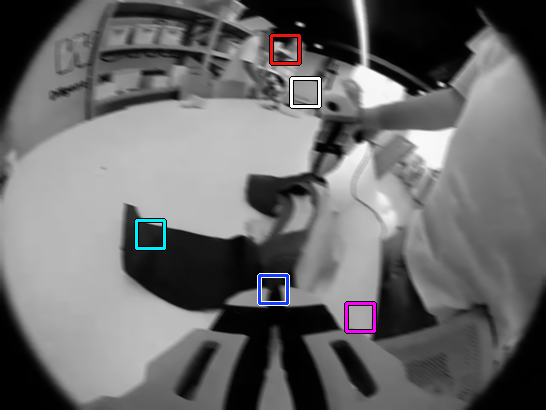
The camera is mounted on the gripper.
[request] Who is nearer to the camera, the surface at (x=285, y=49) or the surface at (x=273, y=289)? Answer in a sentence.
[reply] The nearer to the camera, of the surface at (x=285, y=49) and the surface at (x=273, y=289), is the surface at (x=273, y=289).
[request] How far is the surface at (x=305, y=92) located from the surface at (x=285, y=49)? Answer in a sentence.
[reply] The surface at (x=305, y=92) and the surface at (x=285, y=49) sit about 159.6 cm from each other.
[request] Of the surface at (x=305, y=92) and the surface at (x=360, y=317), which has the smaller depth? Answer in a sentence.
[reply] Between the surface at (x=305, y=92) and the surface at (x=360, y=317), the one that comes first in depth is the surface at (x=360, y=317).
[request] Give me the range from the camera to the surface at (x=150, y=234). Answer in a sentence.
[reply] The surface at (x=150, y=234) appears at a camera distance of 20.4 cm.
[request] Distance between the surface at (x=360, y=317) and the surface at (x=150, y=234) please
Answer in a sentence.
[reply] The segment joining the surface at (x=360, y=317) and the surface at (x=150, y=234) has a length of 32.2 cm.
